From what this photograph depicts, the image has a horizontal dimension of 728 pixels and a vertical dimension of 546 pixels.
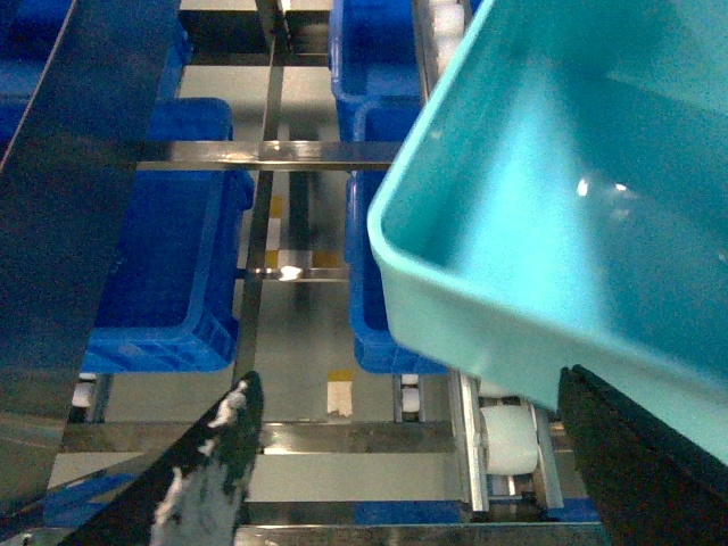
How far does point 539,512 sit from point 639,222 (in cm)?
17.6

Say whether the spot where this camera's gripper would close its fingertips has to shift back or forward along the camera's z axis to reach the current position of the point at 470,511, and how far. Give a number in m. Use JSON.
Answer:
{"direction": "forward", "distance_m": 0.098}

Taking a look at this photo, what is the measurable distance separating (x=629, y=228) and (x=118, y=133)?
308 millimetres

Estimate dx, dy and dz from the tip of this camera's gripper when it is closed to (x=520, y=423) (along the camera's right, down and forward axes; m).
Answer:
(0.058, 0.042, 0.109)

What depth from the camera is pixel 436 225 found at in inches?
10.43

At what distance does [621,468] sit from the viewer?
81 mm

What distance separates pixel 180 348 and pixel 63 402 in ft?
0.957

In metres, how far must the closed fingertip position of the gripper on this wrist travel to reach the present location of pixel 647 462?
0.045

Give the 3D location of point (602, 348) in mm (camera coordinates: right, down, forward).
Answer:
(55, 16, 110)

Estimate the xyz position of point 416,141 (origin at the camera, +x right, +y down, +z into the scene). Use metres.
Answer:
(0.014, -0.046, 0.149)

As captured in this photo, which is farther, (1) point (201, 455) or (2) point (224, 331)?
(2) point (224, 331)

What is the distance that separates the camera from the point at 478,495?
7.89 inches

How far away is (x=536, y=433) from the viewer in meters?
0.208

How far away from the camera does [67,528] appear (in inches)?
7.40

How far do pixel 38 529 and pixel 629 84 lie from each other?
0.415 m

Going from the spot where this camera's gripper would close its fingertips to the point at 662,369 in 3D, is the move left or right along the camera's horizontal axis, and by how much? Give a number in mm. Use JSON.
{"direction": "right", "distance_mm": 60}

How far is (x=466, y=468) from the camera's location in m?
0.208

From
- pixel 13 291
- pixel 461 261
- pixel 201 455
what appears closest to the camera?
pixel 201 455

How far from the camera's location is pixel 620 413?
81mm

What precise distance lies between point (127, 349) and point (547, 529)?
46.1 centimetres

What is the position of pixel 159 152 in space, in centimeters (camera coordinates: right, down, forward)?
(-14.6, -8.8, 31.1)

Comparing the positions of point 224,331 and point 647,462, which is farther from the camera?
point 224,331

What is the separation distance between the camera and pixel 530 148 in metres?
0.289

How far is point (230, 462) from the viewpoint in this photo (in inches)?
3.15

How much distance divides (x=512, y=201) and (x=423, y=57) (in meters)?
0.134

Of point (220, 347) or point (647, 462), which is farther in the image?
point (220, 347)

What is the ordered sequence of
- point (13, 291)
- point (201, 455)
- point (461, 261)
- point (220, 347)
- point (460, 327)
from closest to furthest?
point (201, 455), point (460, 327), point (13, 291), point (461, 261), point (220, 347)
